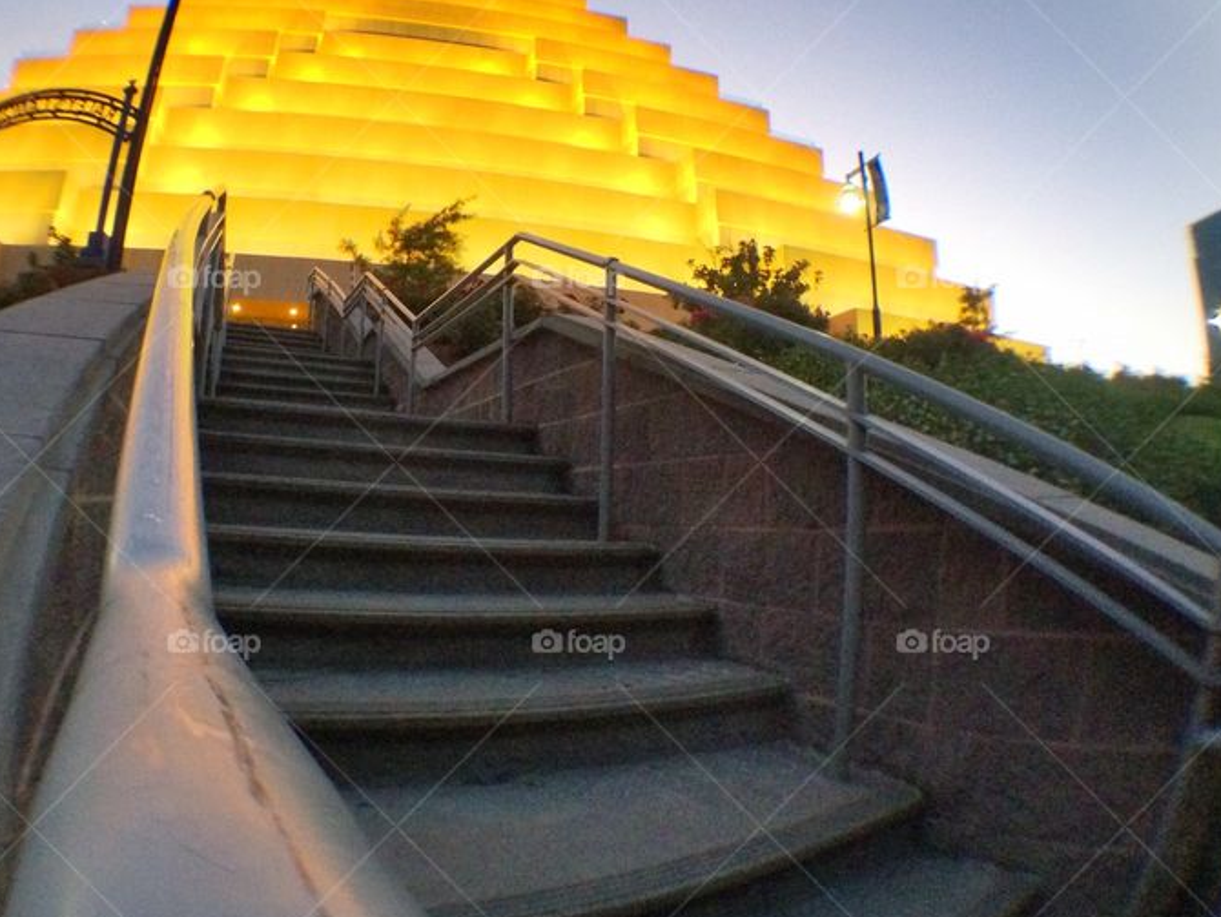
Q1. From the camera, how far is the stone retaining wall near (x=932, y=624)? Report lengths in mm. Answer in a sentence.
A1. The depth of the stone retaining wall near (x=932, y=624) is 3166 millimetres.

